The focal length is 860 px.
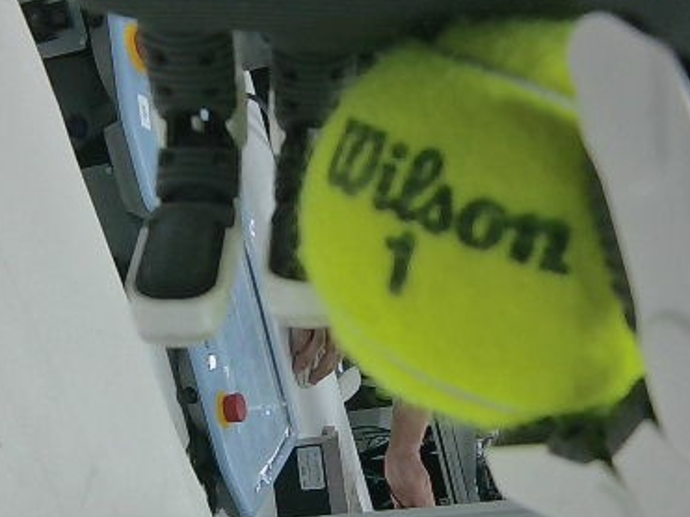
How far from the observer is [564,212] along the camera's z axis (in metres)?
0.104

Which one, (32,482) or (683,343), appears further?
(32,482)

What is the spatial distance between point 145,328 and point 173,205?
30 mm

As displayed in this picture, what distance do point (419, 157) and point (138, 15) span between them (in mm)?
41

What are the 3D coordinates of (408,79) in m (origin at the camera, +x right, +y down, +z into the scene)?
(0.008, -0.023, 0.112)

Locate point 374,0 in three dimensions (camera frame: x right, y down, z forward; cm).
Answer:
(0.3, -3.0, 10.0)

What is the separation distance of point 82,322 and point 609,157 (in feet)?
1.626

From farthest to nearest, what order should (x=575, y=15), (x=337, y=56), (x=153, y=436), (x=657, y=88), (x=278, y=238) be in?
(x=153, y=436) > (x=278, y=238) > (x=337, y=56) > (x=575, y=15) > (x=657, y=88)

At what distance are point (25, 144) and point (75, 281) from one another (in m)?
0.092

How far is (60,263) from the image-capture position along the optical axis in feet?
1.728

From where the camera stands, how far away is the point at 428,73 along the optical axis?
110 millimetres

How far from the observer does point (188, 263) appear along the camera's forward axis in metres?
0.178

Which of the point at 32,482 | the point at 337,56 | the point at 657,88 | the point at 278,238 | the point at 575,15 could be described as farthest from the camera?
the point at 32,482

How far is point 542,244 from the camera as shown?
0.342 ft

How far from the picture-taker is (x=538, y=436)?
11.6 centimetres

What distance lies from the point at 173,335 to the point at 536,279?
9.0cm

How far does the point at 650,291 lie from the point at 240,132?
0.425 feet

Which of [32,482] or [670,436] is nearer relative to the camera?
[670,436]

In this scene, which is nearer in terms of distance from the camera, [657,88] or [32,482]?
[657,88]

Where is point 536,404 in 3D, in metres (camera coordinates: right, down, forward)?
(0.024, 0.019, 0.110)

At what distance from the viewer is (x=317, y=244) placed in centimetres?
13.3

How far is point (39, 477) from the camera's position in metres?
0.470

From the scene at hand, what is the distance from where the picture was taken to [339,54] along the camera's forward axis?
130 millimetres
